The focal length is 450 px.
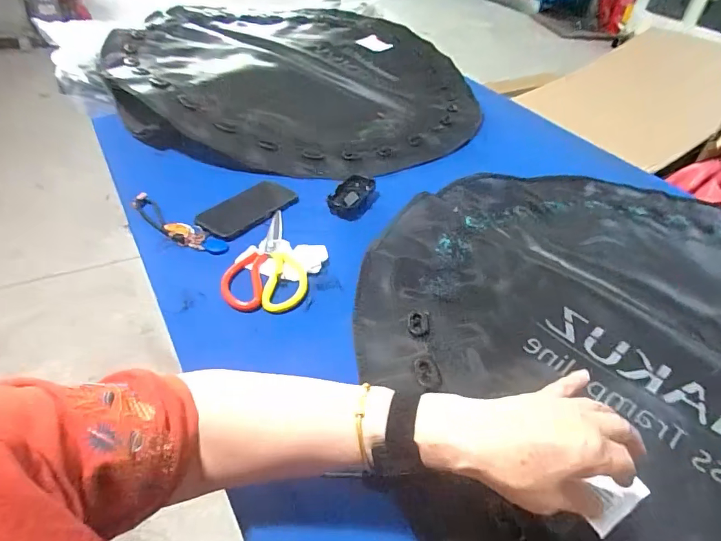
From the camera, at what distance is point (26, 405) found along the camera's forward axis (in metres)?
0.259

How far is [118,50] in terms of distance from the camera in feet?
3.401

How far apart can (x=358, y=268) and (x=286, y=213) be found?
0.172 metres

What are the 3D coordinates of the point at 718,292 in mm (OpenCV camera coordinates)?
(546, 34, 678)

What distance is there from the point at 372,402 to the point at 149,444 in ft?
0.506

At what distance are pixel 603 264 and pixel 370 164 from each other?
47.5 centimetres

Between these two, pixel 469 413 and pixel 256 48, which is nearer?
pixel 469 413

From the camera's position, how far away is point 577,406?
357 mm

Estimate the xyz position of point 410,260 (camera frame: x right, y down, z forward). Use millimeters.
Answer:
(73, -15, 660)

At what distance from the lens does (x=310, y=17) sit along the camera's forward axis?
4.576 feet

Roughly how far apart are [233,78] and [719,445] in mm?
1013

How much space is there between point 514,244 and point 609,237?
187 mm

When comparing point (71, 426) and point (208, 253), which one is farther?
point (208, 253)

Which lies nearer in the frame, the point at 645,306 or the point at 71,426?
the point at 71,426

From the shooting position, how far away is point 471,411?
33.6 centimetres

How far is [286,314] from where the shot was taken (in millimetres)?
591

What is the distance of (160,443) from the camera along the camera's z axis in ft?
0.987

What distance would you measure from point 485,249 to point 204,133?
0.565m

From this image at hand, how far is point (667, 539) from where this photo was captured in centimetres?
39.9

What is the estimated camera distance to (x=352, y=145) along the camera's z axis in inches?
37.20

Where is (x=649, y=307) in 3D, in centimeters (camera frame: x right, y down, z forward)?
(40.4, 5.1, 62.3)

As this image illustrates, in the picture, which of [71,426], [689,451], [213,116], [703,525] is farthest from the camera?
[213,116]

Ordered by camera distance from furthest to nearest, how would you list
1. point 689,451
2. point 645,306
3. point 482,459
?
point 645,306, point 689,451, point 482,459
